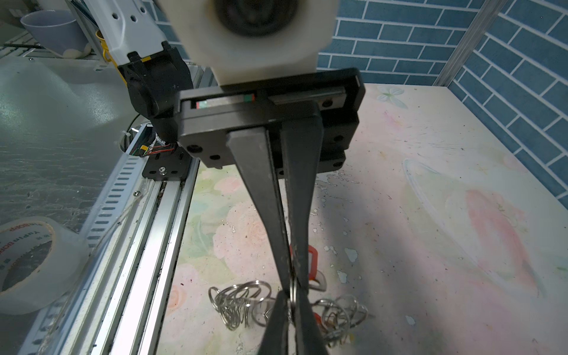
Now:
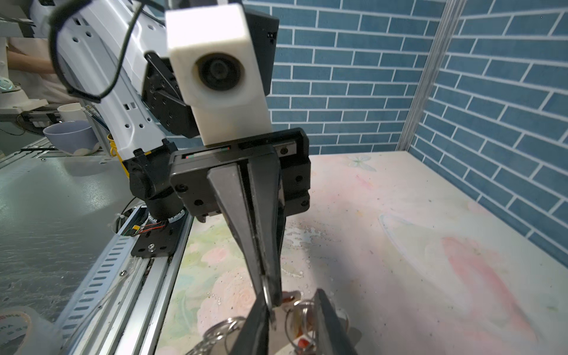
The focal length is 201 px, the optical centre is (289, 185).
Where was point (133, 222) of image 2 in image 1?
[140, 142]
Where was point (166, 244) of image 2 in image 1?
[178, 169]
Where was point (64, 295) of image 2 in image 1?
[83, 209]
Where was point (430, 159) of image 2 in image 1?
[473, 100]
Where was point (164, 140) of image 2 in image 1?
[164, 44]
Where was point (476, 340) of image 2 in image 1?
[479, 289]
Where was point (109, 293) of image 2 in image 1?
[125, 211]
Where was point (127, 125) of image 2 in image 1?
[115, 15]
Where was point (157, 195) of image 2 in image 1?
[162, 114]
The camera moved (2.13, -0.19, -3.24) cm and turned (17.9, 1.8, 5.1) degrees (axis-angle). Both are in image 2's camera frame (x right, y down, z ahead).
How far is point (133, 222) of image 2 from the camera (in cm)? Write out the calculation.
Same point in image 1: (140, 142)
Lens distortion: small
Without the rotation = (140, 142) rotated by (-17.9, -1.8, -5.1) degrees = (131, 219)
Shift in y = 219 - 222 = -3 px, too small to triangulate
Estimated depth ≈ 42.9 cm
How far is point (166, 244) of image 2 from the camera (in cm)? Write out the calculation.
Same point in image 1: (178, 169)
Lens distortion: small
Without the rotation = (178, 169) rotated by (-17.9, -1.8, -5.1) degrees = (168, 244)
Shift in x = 168 - 166 = 2 px, too small to triangulate
Estimated depth ≈ 36.4 cm
